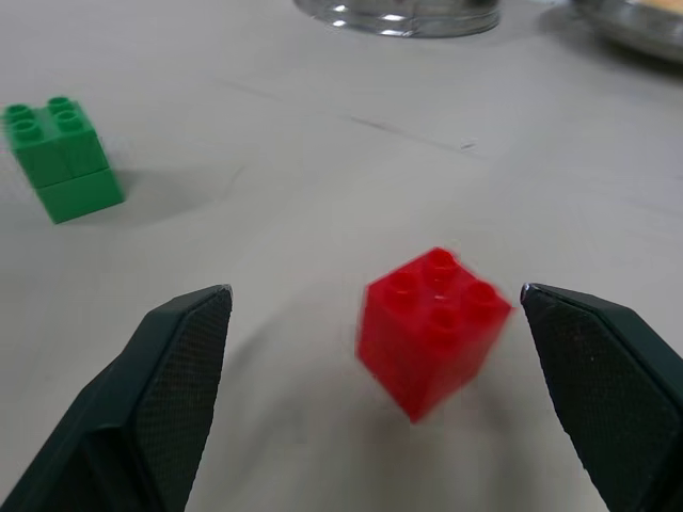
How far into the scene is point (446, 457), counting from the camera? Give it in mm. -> Maybe 112 mm.
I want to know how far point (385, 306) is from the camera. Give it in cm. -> The depth is 10.8 cm.
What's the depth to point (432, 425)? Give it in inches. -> Point (432, 425) sits about 4.7 in away.
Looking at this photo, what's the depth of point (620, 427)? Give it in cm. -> It's about 6.7 cm away.
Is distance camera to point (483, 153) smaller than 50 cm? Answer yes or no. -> Yes
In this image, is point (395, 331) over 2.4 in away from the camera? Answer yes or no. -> Yes
